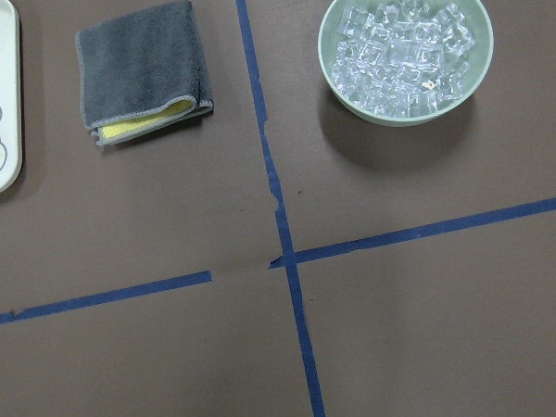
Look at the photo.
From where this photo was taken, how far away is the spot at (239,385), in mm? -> 363
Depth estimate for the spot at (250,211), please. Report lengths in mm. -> 389
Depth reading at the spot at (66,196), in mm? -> 415
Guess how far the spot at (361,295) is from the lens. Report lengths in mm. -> 363
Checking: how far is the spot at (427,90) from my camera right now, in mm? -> 351
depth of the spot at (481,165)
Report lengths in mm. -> 370
